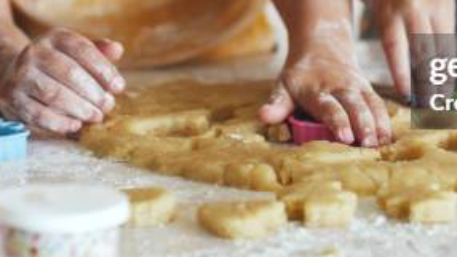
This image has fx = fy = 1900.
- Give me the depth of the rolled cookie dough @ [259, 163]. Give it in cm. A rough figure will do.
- 136 centimeters
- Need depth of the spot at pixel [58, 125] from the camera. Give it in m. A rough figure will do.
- 1.49 meters
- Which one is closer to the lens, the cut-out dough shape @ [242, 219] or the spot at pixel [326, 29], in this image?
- the cut-out dough shape @ [242, 219]
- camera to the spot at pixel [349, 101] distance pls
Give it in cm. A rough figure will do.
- 148 centimeters
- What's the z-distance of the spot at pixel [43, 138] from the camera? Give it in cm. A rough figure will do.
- 150 centimeters
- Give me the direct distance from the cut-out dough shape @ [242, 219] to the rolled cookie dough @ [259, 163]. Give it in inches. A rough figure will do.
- 5 inches
